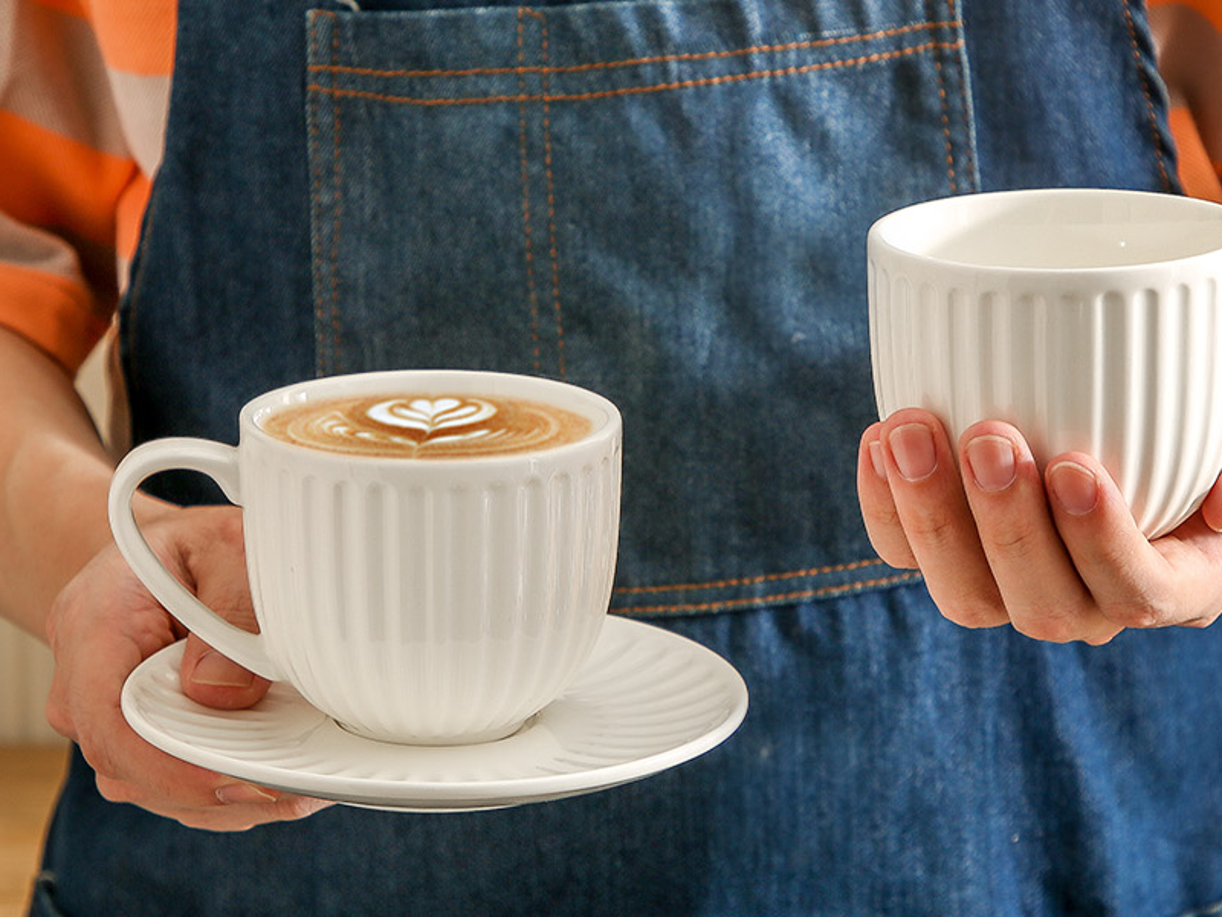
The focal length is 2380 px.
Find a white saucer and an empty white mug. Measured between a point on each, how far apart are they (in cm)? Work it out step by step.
White saucer: at (527, 766), depth ≈ 58.6 cm
Empty white mug: at (1095, 327), depth ≈ 54.4 cm
Difference in the image plane ≈ 17.0 cm
Depth difference = 58.6 - 54.4 = 4.2 cm
Distance = √(difference in the image plane² + depth difference²) = √(17.0² + 4.2²) = 17.5 cm
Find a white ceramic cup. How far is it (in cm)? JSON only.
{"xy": [407, 560], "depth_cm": 56.5}
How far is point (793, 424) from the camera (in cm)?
70.4
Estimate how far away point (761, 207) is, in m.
0.69
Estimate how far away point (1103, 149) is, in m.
0.72
